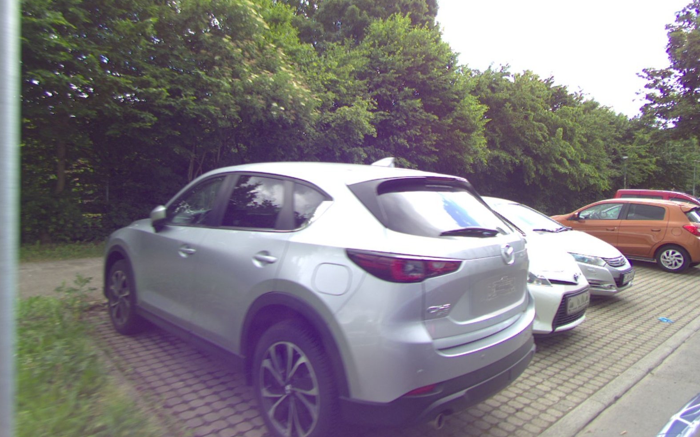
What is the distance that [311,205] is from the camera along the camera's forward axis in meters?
2.70

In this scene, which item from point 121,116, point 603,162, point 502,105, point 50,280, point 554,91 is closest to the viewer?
point 50,280

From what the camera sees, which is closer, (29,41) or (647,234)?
(29,41)

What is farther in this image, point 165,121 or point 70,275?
point 165,121

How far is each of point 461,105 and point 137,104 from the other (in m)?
11.2

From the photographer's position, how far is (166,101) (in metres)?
8.62

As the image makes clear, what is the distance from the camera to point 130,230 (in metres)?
4.18

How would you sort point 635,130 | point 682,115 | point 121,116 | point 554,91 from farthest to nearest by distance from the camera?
1. point 635,130
2. point 554,91
3. point 682,115
4. point 121,116

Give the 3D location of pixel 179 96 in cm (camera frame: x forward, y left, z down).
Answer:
(950, 377, -260)

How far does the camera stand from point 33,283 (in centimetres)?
582

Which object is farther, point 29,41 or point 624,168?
point 624,168

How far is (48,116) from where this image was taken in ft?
27.6

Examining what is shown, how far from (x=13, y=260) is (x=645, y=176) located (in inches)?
1359

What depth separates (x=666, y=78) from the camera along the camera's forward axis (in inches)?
712

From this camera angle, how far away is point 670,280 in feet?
27.5

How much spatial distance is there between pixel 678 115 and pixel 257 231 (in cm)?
1925

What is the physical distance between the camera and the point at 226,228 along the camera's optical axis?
3179 mm

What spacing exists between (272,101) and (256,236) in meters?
7.62

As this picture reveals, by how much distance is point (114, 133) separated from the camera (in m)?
9.96

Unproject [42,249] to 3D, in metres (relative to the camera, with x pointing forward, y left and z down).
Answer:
(8.64, 6.18, 0.60)

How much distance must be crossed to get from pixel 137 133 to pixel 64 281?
356cm

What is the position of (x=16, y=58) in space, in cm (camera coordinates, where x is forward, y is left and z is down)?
(146, 116, -53)

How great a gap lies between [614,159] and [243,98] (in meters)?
29.9
